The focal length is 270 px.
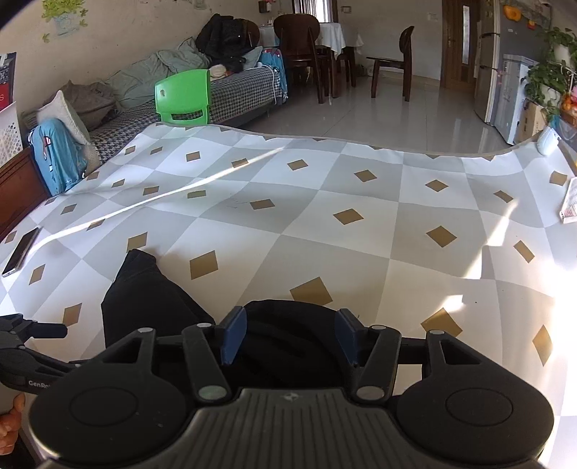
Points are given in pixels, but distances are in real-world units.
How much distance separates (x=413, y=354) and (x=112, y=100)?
160.8cm

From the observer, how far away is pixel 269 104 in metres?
1.731

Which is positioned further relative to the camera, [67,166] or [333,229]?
[67,166]

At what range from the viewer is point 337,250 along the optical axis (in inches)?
15.12

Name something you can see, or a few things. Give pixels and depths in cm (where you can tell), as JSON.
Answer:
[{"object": "paper", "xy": [570, 202]}, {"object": "garment", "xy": [289, 318]}, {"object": "green chair", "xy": [184, 97], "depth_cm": 87.6}, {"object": "phone", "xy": [20, 253]}]

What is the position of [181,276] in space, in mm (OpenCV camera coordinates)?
(-162, 38, 378)

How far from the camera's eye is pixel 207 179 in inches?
25.92

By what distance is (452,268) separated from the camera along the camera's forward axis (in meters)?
0.344

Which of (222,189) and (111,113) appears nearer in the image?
(222,189)

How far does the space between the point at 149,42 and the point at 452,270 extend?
6.940 ft

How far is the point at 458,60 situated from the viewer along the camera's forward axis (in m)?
2.824

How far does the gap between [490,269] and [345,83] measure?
3021 mm

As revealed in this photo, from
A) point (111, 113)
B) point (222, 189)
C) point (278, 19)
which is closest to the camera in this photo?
point (222, 189)

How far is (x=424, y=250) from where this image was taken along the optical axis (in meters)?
0.378

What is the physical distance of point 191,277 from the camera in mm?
375

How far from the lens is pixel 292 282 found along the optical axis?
1.150 ft

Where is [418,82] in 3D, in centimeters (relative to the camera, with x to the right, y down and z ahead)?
(189.2, -248.4, 308.0)

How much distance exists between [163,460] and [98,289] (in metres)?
0.450
